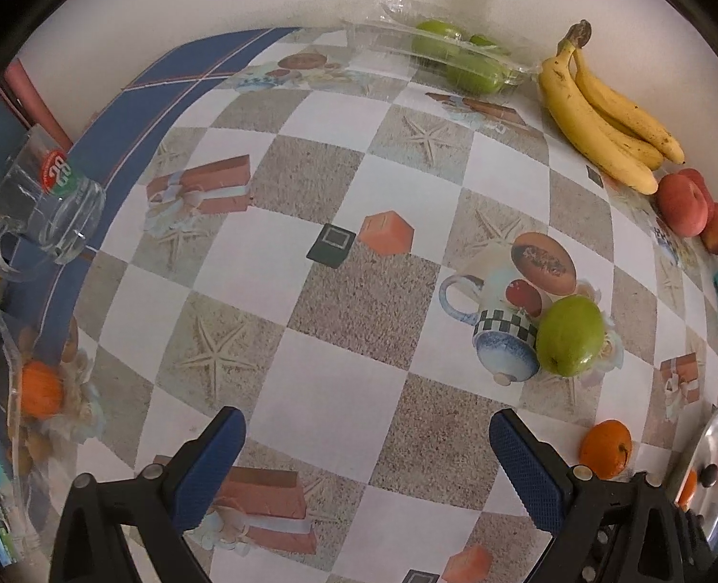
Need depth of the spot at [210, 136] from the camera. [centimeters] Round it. Roughly 19 centimeters.
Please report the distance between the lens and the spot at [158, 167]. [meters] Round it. Maybe 0.19 meters.
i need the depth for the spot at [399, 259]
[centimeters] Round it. 16 centimeters.
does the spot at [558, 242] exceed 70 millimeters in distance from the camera yep
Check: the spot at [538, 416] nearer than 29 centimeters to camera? yep
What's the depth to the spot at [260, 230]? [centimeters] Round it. Somewhere near 17 centimeters.
